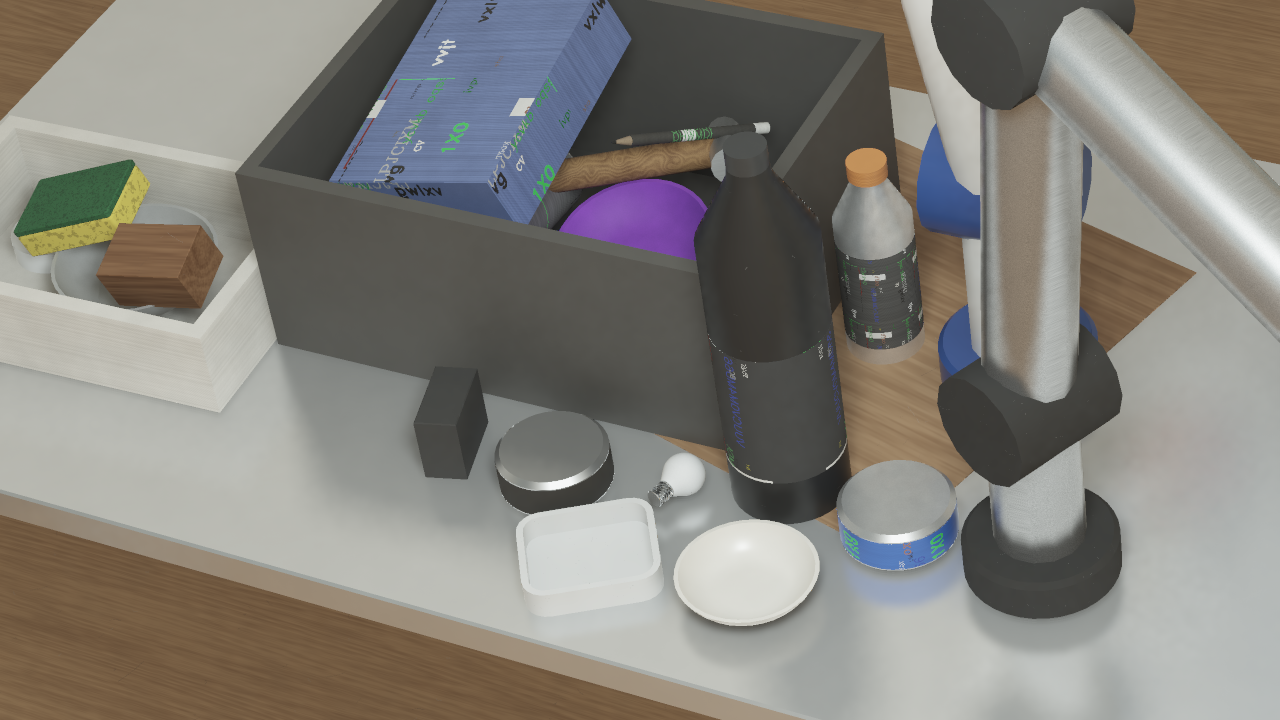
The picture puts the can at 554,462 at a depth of 9 ft.
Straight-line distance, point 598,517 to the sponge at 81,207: 2 ft.
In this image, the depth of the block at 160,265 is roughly 9 ft.
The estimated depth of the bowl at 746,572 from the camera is 9 ft.
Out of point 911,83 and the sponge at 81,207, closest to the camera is the sponge at 81,207.
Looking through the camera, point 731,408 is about 9 ft away.
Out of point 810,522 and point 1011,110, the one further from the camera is point 810,522.
